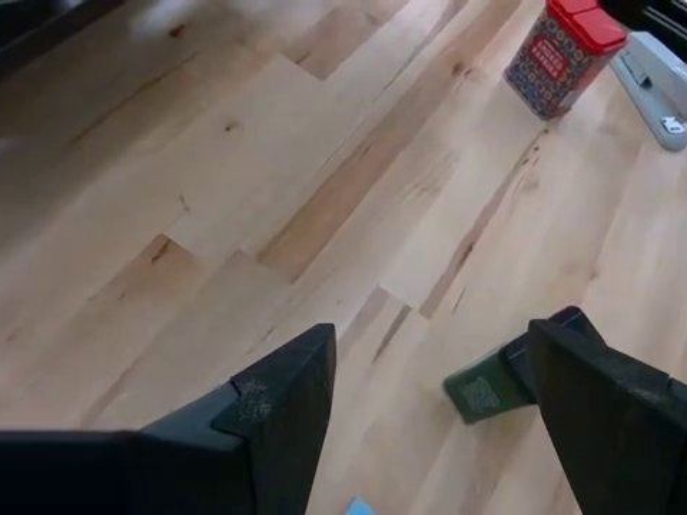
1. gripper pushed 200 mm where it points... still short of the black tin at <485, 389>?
No.
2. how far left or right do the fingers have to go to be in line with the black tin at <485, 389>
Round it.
Approximately 4 cm right.
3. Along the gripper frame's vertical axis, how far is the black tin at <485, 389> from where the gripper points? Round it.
Move 9 cm down.
